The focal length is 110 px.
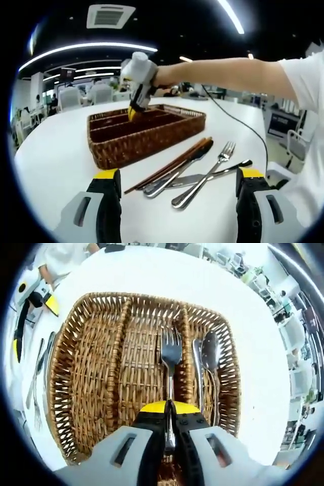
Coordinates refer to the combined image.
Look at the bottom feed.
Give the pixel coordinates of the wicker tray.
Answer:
(71, 389)

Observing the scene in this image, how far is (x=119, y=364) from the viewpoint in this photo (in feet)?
0.434

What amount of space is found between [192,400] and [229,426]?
0.096 meters

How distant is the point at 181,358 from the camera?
0.442 ft

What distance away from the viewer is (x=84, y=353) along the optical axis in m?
0.127

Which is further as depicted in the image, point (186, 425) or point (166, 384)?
point (166, 384)

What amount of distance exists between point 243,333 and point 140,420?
0.313m

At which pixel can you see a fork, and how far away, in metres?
[171,352], 0.136 metres

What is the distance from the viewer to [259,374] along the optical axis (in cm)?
22.0

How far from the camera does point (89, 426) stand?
97 mm

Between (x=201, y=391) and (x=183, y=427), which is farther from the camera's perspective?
(x=201, y=391)

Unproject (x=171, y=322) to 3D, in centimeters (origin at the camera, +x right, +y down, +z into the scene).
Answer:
(0.6, -5.9, 17.8)

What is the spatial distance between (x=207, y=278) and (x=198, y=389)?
0.376 m

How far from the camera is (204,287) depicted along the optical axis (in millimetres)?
259

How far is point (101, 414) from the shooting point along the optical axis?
11.0 centimetres

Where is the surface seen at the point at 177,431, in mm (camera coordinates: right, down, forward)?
(7, 53, 63)

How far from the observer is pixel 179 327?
0.158m

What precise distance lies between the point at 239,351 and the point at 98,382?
11.18 inches

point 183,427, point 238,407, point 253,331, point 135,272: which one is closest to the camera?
point 183,427
